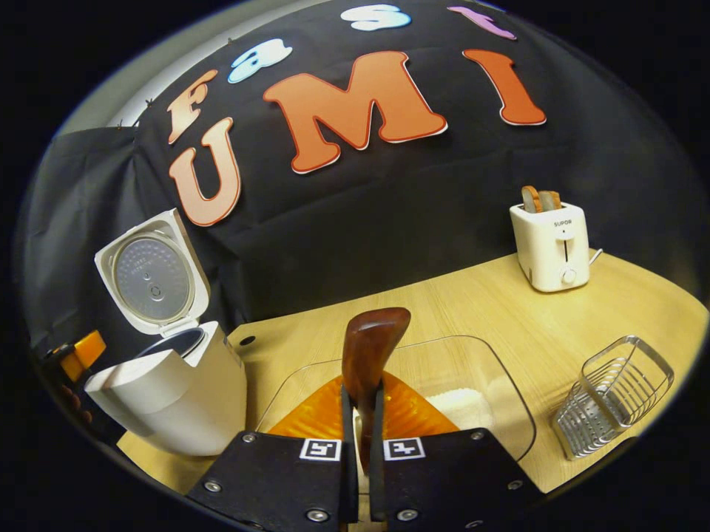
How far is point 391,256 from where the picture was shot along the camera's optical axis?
58.5 centimetres

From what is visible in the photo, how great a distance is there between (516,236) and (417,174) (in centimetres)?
28.7

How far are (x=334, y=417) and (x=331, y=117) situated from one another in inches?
22.61

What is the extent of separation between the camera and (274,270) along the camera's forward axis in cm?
65.5

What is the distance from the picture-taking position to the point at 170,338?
35.1 centimetres

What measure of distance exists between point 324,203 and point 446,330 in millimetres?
410

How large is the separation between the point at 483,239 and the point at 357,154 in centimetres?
38.1

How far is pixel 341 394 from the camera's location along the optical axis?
4.14 inches

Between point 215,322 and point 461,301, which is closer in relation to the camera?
point 215,322

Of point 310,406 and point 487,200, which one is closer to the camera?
point 310,406

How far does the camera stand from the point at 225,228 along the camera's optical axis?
0.61m

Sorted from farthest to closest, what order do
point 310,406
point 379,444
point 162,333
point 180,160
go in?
point 180,160
point 162,333
point 310,406
point 379,444

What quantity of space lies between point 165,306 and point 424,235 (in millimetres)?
619

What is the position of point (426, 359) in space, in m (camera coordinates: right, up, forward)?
(0.108, -0.161, 0.322)

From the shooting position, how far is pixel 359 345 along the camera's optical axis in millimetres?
97

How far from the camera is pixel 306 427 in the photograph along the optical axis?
0.08 metres

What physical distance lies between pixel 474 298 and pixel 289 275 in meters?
0.48

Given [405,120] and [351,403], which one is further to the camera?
[405,120]

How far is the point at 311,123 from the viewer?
443mm

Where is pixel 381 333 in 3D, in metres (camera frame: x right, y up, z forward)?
(0.011, -0.032, 0.096)

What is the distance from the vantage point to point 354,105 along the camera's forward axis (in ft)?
1.35

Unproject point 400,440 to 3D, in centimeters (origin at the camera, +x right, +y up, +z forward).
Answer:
(1.6, -7.1, 6.2)

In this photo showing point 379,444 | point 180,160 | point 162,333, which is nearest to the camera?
point 379,444
